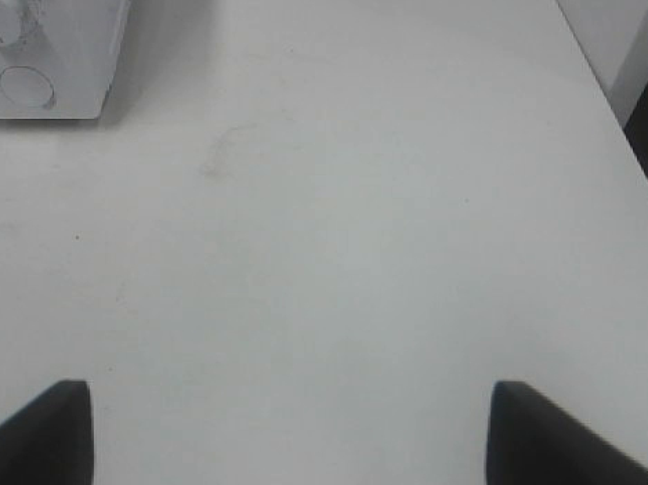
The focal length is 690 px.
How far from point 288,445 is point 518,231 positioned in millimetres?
216

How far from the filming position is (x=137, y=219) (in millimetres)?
462

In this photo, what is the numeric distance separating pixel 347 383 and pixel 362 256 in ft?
0.309

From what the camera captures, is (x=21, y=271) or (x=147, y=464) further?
(x=21, y=271)

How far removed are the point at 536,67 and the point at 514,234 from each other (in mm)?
198

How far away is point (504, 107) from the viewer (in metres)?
0.556

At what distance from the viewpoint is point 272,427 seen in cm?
36.7

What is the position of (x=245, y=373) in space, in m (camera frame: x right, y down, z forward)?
(-0.045, 0.074, 0.387)

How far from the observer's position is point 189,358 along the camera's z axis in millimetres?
393

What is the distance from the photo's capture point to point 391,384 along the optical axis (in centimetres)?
38.6

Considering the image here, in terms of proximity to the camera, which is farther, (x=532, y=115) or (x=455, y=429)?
(x=532, y=115)

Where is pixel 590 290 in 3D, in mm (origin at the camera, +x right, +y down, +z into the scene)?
(165, 30, 437)

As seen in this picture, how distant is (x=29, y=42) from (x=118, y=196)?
11.5 centimetres

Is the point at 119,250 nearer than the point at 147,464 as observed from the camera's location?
No

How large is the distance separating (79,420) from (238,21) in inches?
22.17

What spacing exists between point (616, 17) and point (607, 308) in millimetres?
261

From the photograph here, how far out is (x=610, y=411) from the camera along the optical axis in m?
0.383

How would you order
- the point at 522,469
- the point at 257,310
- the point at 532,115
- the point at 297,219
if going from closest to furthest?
the point at 522,469, the point at 257,310, the point at 297,219, the point at 532,115

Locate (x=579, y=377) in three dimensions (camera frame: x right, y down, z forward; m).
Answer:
(0.143, 0.076, 0.395)

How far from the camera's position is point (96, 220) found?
460mm

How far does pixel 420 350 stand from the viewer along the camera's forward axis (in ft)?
1.319

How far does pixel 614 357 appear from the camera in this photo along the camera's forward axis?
40.6cm

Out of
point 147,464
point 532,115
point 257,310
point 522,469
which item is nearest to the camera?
point 522,469
